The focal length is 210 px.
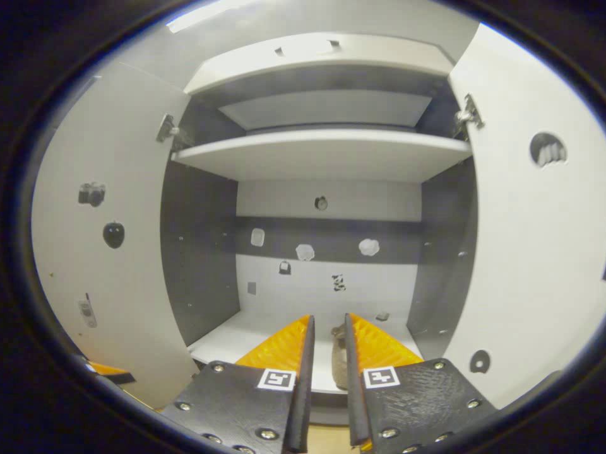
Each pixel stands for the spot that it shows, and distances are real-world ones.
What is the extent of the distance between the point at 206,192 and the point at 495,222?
1.699 feet

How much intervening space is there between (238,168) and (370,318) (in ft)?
1.734

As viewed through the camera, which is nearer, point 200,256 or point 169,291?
point 169,291

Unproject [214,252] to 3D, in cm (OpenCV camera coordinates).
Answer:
(-21.9, 6.9, 46.4)

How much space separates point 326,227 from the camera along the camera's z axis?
0.500 metres

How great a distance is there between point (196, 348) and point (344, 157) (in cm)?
52.4

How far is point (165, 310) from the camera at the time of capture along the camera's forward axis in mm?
279

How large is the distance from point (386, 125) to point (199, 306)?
0.693 m

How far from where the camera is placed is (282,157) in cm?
33.4

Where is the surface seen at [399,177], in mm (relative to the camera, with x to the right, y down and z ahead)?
(211, -127, 402)

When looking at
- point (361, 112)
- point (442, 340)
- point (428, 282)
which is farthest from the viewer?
point (361, 112)

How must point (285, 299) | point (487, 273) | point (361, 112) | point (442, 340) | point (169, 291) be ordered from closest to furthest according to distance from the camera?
point (487, 273) < point (442, 340) < point (169, 291) < point (361, 112) < point (285, 299)

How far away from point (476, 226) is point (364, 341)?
0.227 m

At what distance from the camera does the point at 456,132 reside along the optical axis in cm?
21.0

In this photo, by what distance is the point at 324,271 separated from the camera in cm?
50.1

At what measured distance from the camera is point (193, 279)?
15.05 inches

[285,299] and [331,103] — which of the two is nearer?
[331,103]

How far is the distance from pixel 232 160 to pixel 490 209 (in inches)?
16.02

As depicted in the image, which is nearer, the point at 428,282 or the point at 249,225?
the point at 428,282

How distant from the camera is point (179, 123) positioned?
0.290 meters

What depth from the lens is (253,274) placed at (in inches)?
21.62

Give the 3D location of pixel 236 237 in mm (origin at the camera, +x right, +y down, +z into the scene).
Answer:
(-191, 33, 559)

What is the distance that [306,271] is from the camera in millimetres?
512
